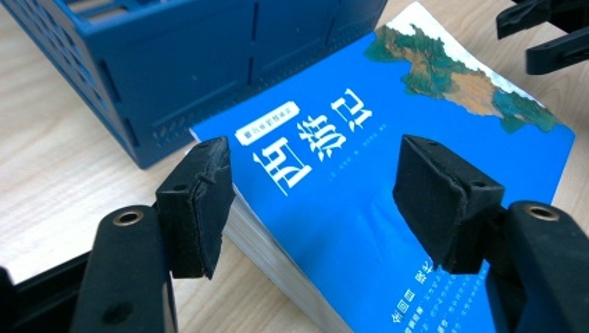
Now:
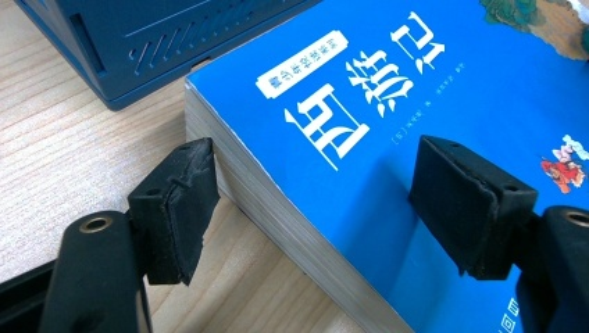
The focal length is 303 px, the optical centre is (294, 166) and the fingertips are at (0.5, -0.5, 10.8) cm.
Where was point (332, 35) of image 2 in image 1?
[288, 104]
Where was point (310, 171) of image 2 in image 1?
[269, 195]
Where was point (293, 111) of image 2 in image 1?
[259, 155]
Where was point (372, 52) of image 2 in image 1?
[317, 116]
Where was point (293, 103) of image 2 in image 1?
[259, 149]
